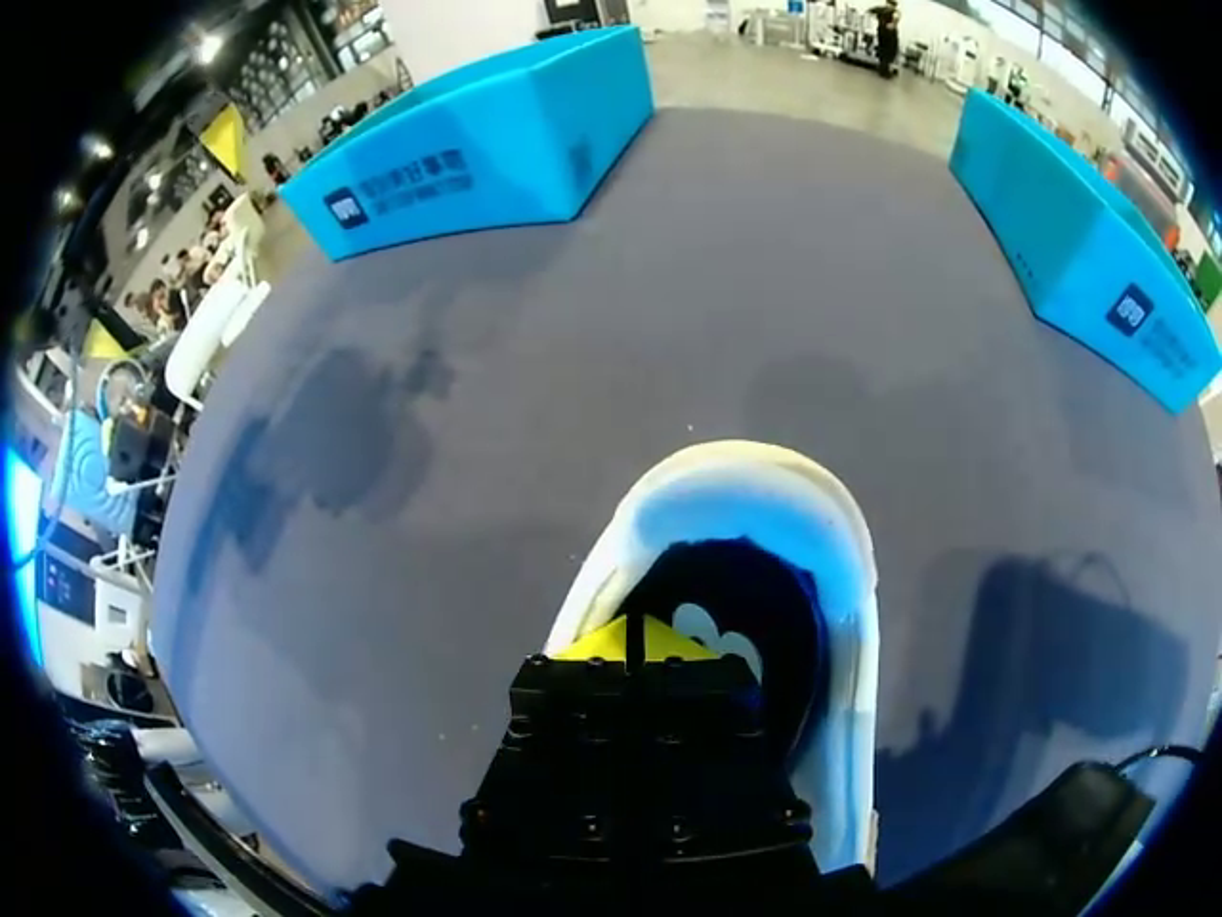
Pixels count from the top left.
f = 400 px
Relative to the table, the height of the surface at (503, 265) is zero centimetres.
